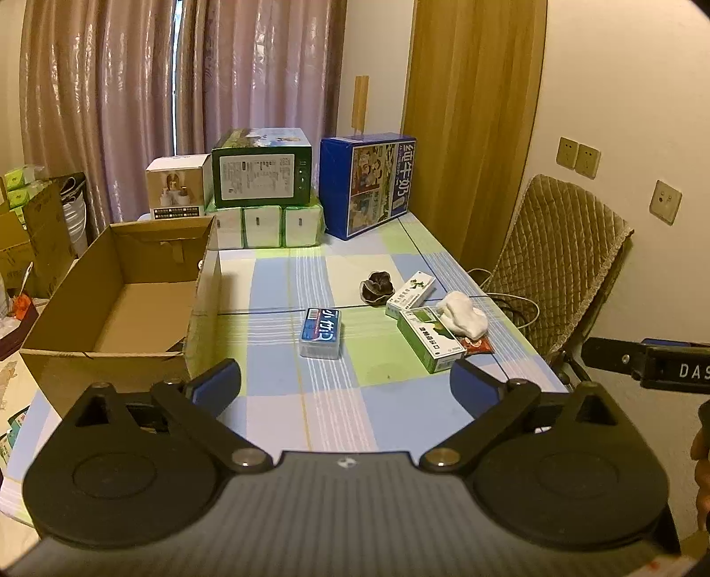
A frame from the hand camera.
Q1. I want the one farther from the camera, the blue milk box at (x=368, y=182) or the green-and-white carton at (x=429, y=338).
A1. the blue milk box

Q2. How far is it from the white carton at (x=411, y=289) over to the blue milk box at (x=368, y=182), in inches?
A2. around 11.9 in

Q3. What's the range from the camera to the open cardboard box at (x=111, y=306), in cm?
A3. around 48.3 cm

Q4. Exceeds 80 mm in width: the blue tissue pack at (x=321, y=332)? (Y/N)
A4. N

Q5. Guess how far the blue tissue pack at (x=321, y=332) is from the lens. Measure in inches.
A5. around 18.3 in

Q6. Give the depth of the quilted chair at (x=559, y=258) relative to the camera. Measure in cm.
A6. around 84.6 cm

